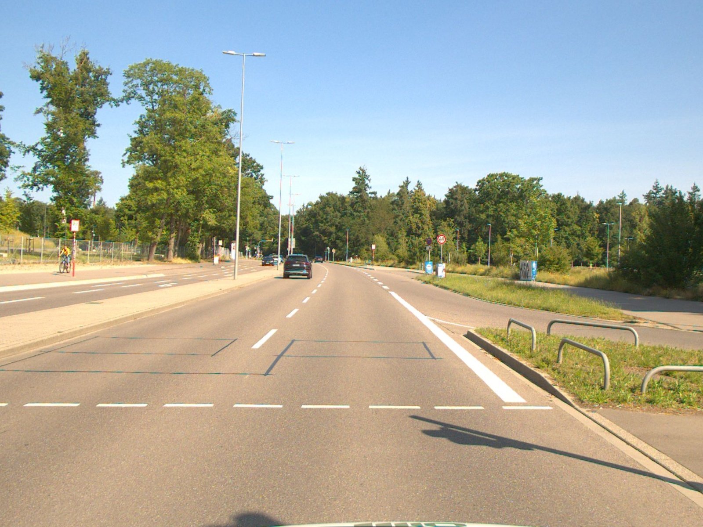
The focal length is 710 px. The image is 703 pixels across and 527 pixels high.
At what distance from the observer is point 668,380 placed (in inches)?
340

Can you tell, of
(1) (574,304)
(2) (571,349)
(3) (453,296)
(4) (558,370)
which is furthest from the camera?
(3) (453,296)

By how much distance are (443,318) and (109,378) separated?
1095cm

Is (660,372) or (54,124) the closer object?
(660,372)

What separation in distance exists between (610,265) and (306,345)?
29.7 meters

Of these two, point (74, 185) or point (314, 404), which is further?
point (74, 185)

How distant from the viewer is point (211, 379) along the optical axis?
8958mm

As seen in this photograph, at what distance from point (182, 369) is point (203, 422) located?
10.9ft

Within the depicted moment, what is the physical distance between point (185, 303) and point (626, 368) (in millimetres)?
15144

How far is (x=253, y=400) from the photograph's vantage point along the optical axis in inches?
304

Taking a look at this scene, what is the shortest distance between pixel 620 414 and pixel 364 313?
12.5m

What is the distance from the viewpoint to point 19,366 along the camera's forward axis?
9.74 meters

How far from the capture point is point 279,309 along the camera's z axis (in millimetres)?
20173

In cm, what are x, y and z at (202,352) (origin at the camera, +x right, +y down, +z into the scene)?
(-236, 135, 1130)

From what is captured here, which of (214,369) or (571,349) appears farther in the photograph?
(571,349)

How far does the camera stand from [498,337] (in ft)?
41.5

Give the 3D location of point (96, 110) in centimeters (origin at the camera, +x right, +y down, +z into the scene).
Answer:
(-2801, -1611, 7879)

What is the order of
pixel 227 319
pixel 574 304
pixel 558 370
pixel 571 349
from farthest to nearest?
1. pixel 574 304
2. pixel 227 319
3. pixel 571 349
4. pixel 558 370

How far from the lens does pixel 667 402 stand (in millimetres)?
7690

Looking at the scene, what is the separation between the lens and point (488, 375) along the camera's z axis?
950 centimetres

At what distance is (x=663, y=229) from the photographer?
3333 cm

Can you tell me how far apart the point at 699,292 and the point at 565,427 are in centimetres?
2548

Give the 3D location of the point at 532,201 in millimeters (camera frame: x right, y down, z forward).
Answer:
(14221, -4631, 55221)
